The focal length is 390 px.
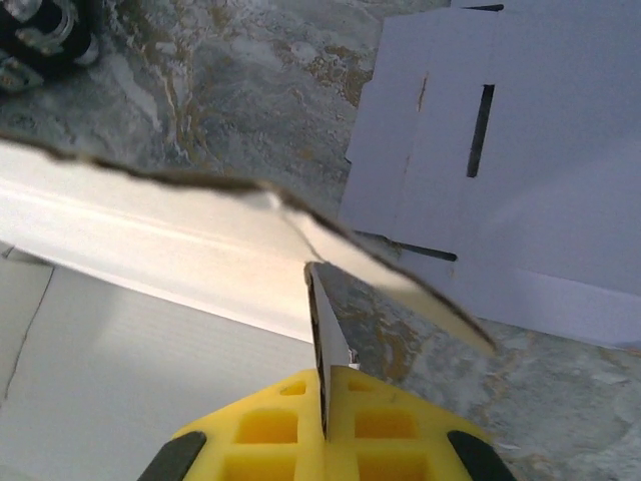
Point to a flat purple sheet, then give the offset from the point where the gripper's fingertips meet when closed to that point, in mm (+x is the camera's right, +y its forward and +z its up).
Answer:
(531, 150), offset (110, 113, 83)

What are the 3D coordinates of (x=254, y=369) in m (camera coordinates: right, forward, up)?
(-0.036, 0.208, -0.068)

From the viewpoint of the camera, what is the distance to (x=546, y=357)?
19.2 cm

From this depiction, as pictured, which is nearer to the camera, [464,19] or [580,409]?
[580,409]

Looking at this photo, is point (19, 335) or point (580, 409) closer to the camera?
point (580, 409)

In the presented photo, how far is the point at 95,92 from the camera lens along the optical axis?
0.260 m

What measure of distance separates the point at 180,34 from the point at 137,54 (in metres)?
0.032

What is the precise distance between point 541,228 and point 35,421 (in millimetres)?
302

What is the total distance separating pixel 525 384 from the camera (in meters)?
0.192

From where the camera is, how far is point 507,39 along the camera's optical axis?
0.216m

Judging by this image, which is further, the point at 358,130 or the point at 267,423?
the point at 358,130

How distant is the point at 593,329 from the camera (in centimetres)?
18.7

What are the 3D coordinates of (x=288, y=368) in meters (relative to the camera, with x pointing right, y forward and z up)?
(-0.017, 0.206, -0.067)

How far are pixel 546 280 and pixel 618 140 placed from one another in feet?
0.270

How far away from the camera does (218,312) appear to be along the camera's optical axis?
0.679 ft

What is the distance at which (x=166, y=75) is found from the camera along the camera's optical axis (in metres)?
0.253

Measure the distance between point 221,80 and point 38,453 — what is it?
24.5 centimetres

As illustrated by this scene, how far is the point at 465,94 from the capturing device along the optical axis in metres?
0.216
